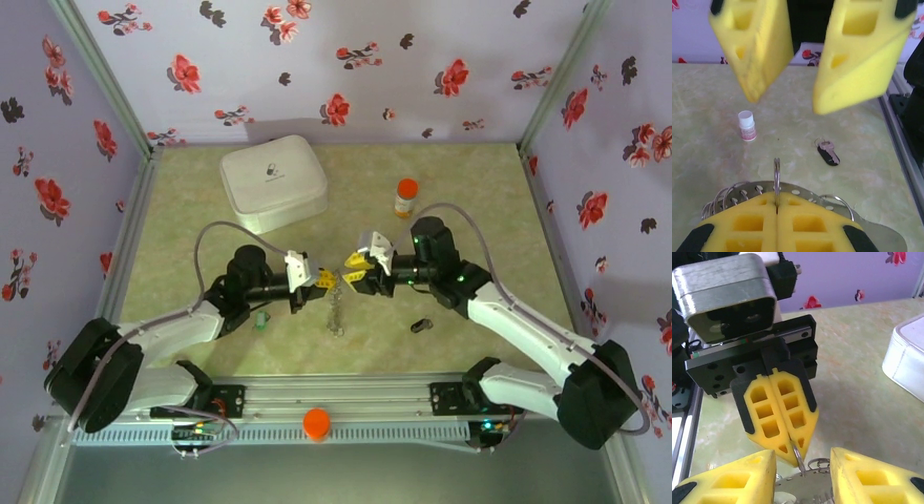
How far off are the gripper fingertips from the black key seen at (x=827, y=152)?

Approximately 0.261 m

